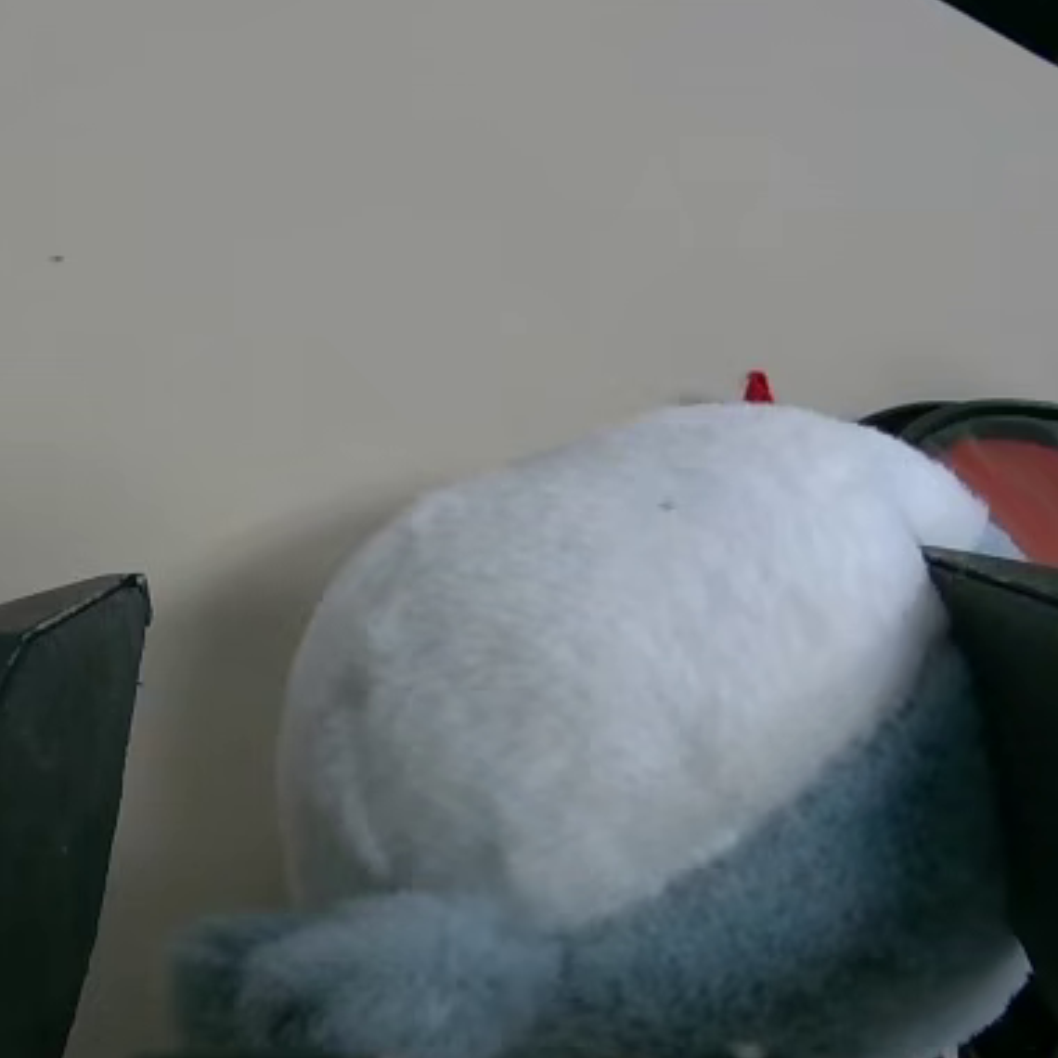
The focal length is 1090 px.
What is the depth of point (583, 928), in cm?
7.5
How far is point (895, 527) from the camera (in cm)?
9.7
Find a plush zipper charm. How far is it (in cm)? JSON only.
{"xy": [636, 694], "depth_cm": 8.1}
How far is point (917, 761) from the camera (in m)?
0.086
